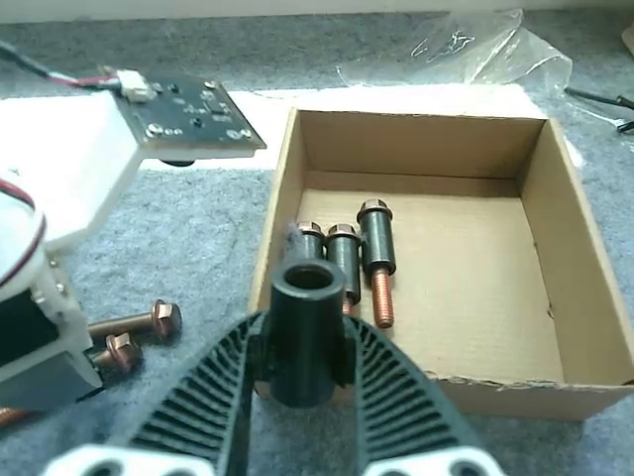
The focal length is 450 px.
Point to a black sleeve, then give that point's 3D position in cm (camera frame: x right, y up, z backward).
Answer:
(308,298), at (-0.4, -1.3, -9.8)

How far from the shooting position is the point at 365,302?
23.4cm

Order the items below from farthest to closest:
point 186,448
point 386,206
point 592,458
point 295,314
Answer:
point 386,206 → point 592,458 → point 295,314 → point 186,448

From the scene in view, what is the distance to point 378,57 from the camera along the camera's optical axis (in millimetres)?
377

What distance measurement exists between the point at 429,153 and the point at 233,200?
12.5 cm

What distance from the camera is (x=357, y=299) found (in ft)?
0.743

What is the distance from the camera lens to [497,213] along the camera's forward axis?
0.271 meters

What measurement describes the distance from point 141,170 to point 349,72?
7.07 inches

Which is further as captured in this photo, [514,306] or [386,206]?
[386,206]

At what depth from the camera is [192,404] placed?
0.086m

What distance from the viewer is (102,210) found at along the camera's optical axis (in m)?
0.122

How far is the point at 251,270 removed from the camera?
0.818 feet

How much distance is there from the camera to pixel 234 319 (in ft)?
0.757

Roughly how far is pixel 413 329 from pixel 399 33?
0.943 feet

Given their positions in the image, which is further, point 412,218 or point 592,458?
point 412,218

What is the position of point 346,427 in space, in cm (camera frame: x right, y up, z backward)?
(0.8, -8.4, -19.9)

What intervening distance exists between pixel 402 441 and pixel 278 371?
0.039m

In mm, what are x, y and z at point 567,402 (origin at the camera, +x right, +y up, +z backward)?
(95, -65, -178)
